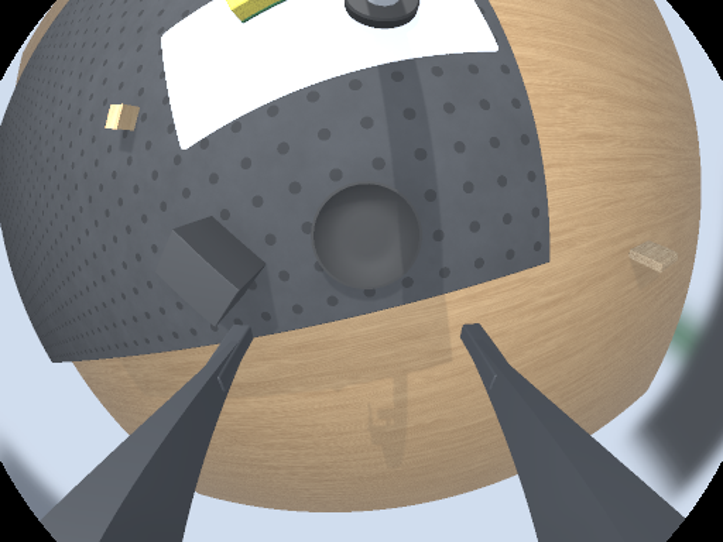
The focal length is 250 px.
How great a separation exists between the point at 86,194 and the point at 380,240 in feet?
1.77

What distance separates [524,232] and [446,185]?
0.13 metres

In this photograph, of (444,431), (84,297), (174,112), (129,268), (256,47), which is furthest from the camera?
(444,431)

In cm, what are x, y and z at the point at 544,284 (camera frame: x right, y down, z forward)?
(114.9, 8.4, 130.8)

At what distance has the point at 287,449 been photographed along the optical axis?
1.89m

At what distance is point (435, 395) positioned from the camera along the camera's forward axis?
5.264 ft

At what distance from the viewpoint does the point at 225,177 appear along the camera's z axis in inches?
10.39

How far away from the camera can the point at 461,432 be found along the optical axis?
71.10 inches

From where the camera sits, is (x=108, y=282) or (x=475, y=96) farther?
(x=108, y=282)

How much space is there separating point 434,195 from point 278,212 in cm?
18.1

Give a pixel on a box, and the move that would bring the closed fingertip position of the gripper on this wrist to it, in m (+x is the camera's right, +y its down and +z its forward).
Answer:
(208,267), offset (-0.148, -0.031, 0.112)

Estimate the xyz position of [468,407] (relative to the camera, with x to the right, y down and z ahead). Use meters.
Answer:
(0.836, 1.068, 1.673)

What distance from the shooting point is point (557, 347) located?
1.50 m

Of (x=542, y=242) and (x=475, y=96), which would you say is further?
(x=542, y=242)

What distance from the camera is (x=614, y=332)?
4.923 feet

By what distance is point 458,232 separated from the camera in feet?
0.95

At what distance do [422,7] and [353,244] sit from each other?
326mm

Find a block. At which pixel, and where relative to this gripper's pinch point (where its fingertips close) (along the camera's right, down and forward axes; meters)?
(123, 117), offset (-0.332, -0.242, 0.090)

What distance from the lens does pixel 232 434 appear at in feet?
6.03
